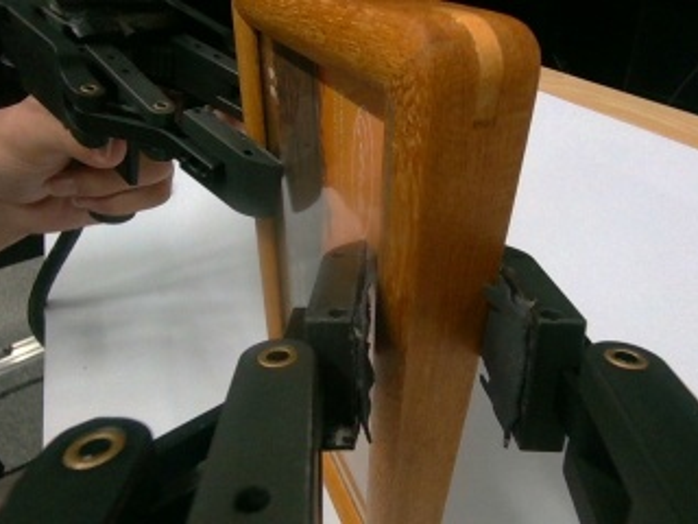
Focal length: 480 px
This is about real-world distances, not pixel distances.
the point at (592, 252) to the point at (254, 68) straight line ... 24.6 cm
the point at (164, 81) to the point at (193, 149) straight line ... 7.3 cm
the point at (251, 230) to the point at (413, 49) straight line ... 34.1 cm
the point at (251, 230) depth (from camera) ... 39.5 cm
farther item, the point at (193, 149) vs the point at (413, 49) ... The point at (193, 149)
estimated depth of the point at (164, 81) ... 21.4 cm
